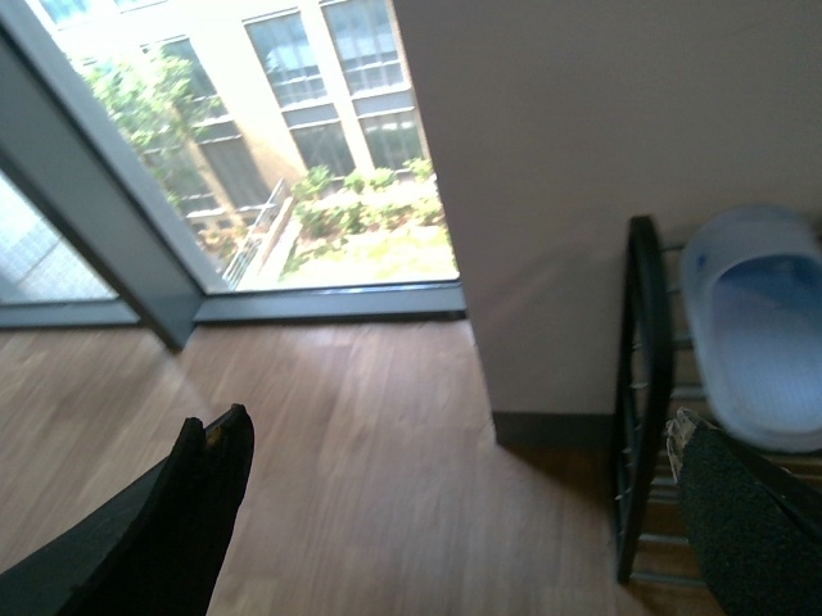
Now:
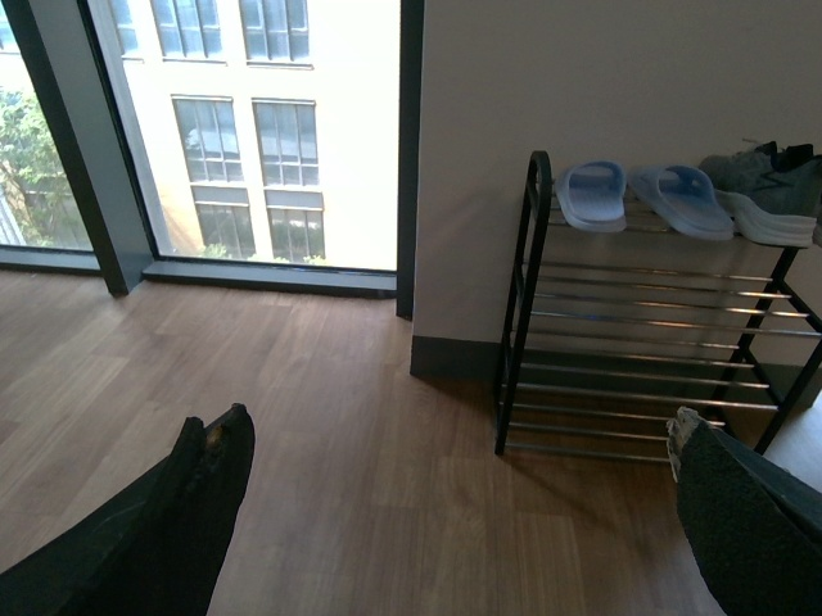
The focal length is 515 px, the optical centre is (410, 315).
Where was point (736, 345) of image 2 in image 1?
out of view
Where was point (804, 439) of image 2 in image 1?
out of view
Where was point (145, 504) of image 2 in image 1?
on the gripper
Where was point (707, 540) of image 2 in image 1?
on the gripper
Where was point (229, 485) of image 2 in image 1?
on the gripper
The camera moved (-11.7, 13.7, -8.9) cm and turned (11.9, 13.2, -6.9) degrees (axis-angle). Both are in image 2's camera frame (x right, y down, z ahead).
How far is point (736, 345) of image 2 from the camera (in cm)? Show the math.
Match in image 1: out of view, so can't triangulate
Depth by eye ≈ 95.4 cm
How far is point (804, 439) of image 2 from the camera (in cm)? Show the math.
Match in image 1: out of view, so can't triangulate
Depth by eye ≈ 91.7 cm
